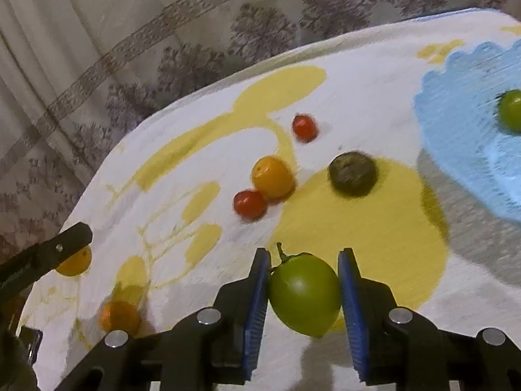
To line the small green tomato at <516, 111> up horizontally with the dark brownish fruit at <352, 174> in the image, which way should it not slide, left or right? right
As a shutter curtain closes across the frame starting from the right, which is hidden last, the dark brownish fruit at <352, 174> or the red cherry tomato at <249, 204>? the red cherry tomato
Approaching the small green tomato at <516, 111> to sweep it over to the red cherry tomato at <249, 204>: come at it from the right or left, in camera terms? right
